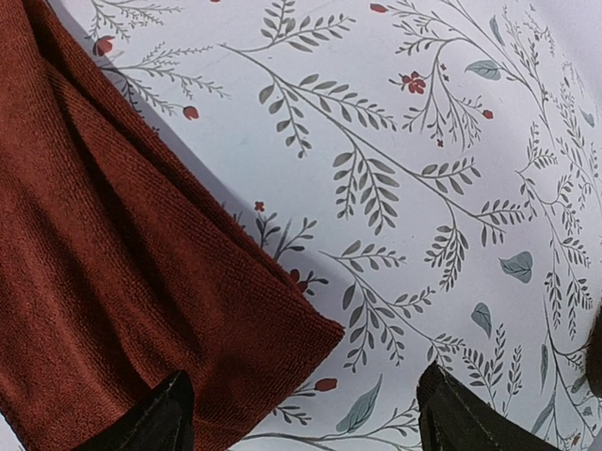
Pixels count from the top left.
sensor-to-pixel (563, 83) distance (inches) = 7.0
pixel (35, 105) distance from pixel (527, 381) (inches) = 11.6
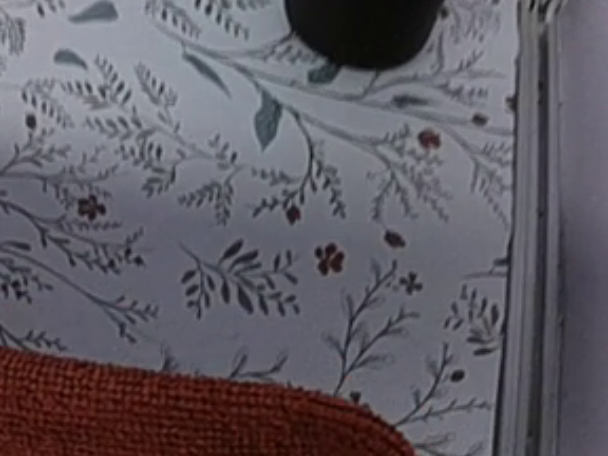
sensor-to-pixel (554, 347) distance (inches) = 15.6
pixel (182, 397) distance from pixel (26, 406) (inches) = 0.9
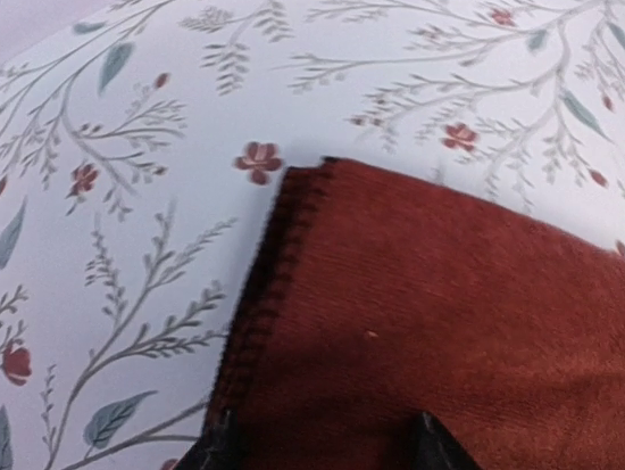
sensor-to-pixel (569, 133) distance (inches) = 5.3
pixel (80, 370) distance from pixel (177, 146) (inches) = 3.4
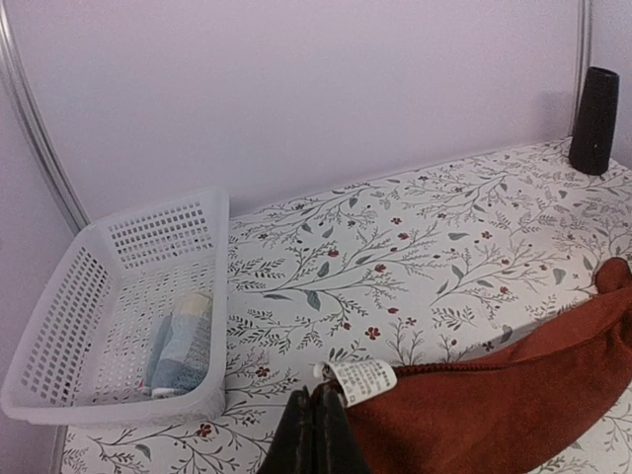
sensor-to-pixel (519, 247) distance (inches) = 16.4
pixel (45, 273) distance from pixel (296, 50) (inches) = 21.7
